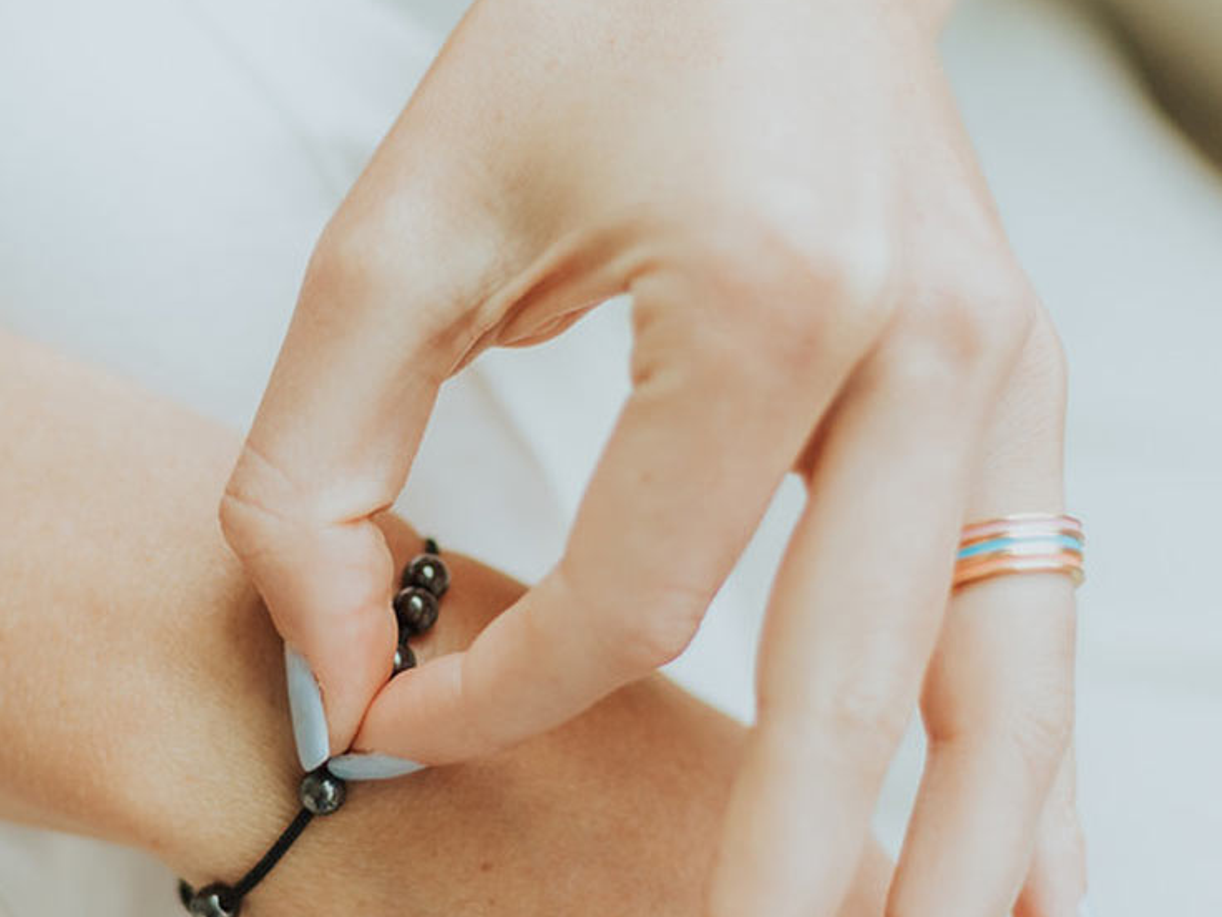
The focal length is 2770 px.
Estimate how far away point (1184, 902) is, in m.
0.426
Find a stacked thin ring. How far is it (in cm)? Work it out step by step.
Position in the image: (1020, 549)
Edge pixels: (957, 557), (1081, 540)
Span in the image = √((1081 - 957)² + (557 - 540)²) = 125 px
Real span ≈ 1.6 cm
Distance = focal length × real span / span in the image = 2770 × 1.6 / 125 = 35.5 cm
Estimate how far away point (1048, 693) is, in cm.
35.8
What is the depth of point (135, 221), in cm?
39.7
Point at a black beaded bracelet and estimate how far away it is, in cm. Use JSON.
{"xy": [312, 791], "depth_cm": 36.2}
